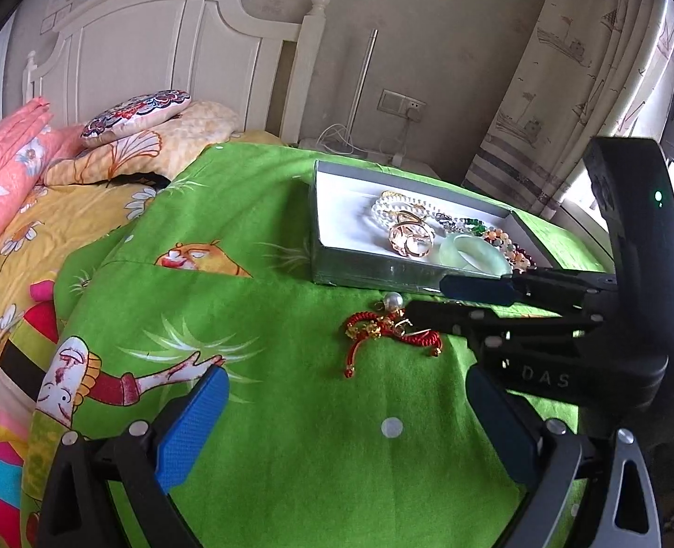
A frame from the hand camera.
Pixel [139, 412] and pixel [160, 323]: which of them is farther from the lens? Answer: Pixel [160, 323] is more distant.
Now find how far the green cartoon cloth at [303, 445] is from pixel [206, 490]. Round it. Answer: Somewhere around 5 centimetres.
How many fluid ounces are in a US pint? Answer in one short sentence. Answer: A US pint contains 16 US fluid ounces.
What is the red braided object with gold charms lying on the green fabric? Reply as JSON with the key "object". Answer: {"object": "bracelet"}
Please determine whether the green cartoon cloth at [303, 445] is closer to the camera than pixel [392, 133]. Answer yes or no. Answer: Yes.
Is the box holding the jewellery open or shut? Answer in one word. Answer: Open
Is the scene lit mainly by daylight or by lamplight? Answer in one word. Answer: Daylight
